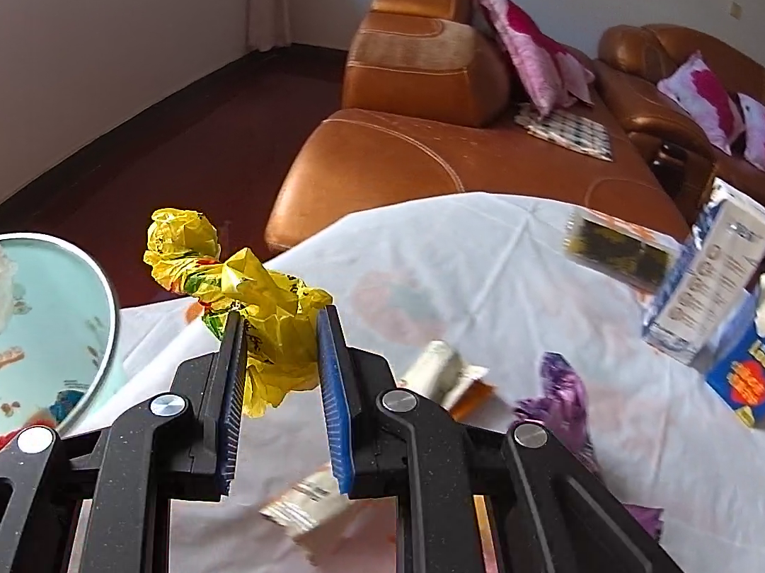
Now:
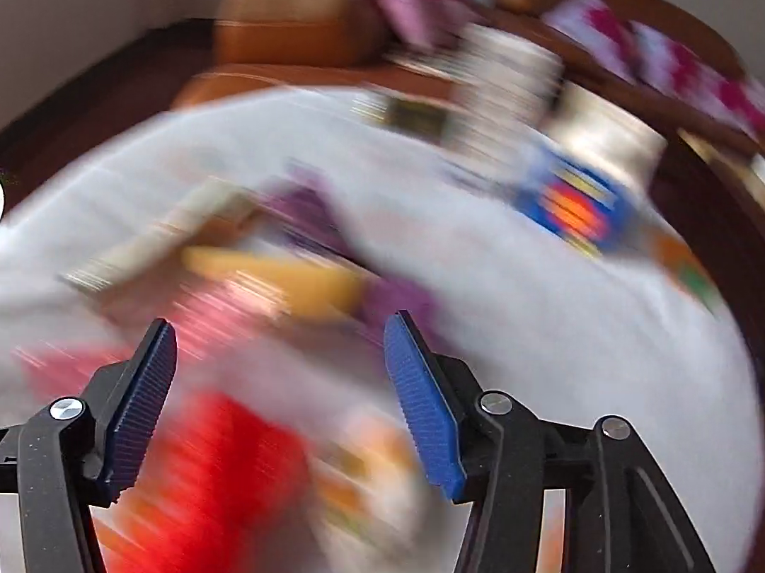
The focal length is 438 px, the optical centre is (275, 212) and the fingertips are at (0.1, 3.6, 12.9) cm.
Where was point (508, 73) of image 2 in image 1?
[739, 242]
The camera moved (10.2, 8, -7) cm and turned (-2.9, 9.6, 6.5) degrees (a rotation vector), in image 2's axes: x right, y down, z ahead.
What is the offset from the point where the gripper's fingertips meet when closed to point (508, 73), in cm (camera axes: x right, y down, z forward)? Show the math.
Same point in image 1: (739, 242)
Lens distortion: too large to triangulate
Depth by eye ≈ 27.7 cm
Right of the camera ≈ 17.1 cm
Down from the camera ≈ -10.3 cm
Offset = (right, down, depth) - fingertips = (17.1, -10.3, 27.7) - (0.1, 3.6, 12.9) = (17.0, -13.9, 14.8) cm
Would closing now pinch that exact spot? no
